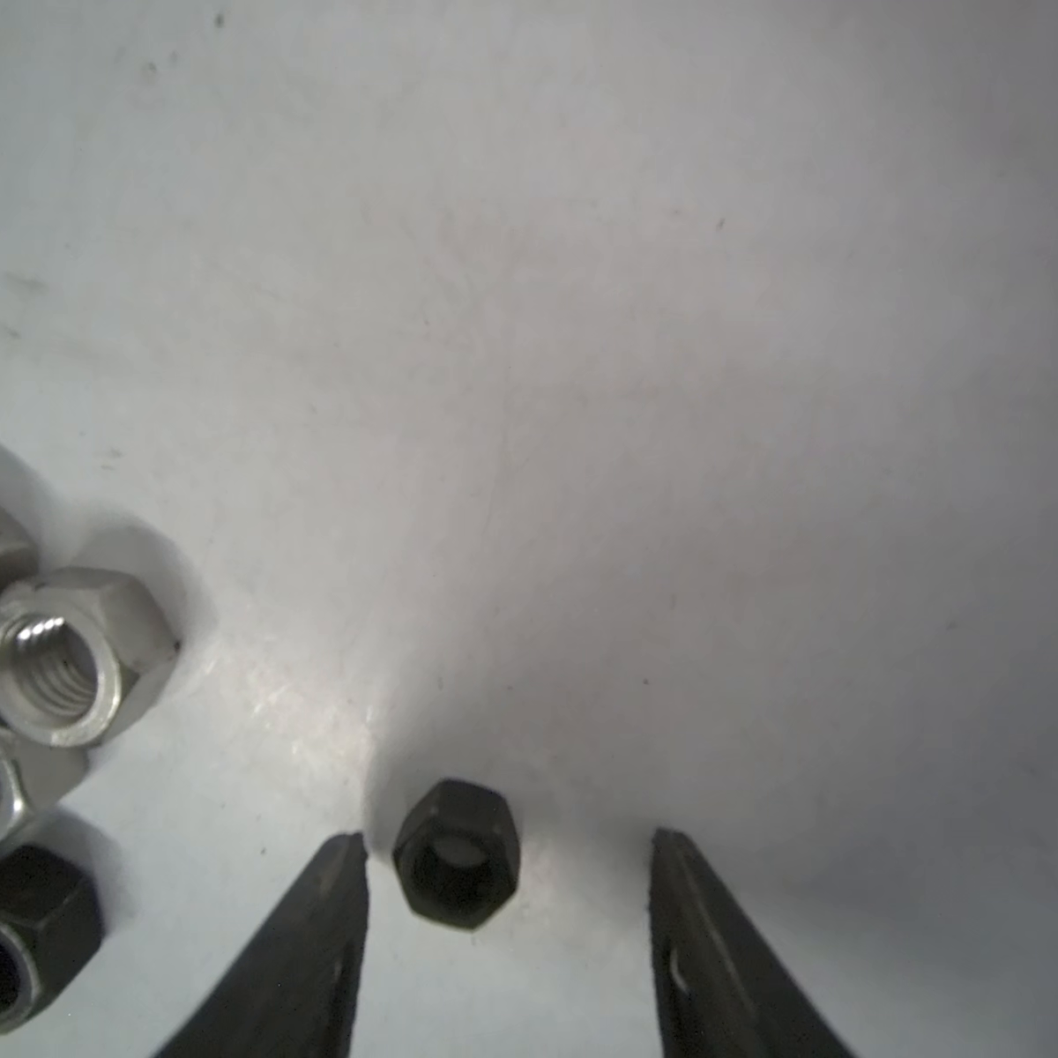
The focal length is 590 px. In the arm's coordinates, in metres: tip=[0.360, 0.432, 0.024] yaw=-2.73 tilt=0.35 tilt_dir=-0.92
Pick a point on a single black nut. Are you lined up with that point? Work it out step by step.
Single black nut: at (457, 852)
Spot straight below the gripper: (519, 867)
Error right in the image: about -0.010 m
Error up in the image: about 0.003 m
Image right, in the arm's axes = (cos(yaw), sin(yaw)) = (cos(-2.73), sin(-2.73)) = (-0.916, -0.400)
Image up, in the arm's axes = (-sin(yaw), cos(yaw)) = (0.400, -0.916)
Move = error right * image right + error up * image up = -0.010 * (-0.916, -0.400) + 0.003 * (0.400, -0.916) = (0.010, 0.001) m
Target = tip + move = (0.360, 0.432) + (0.010, 0.001) = (0.370, 0.433) m
Length of the move = sqrt(0.010^2 + 0.001^2) = 0.010 m
Lined up (within 0.02 m)? 0.010 < 0.02, so yes
